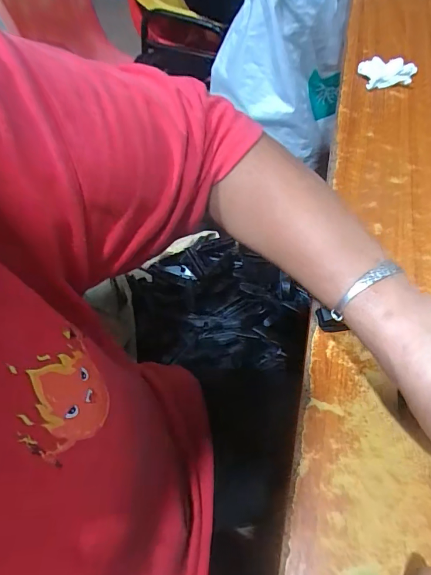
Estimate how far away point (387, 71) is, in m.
0.491
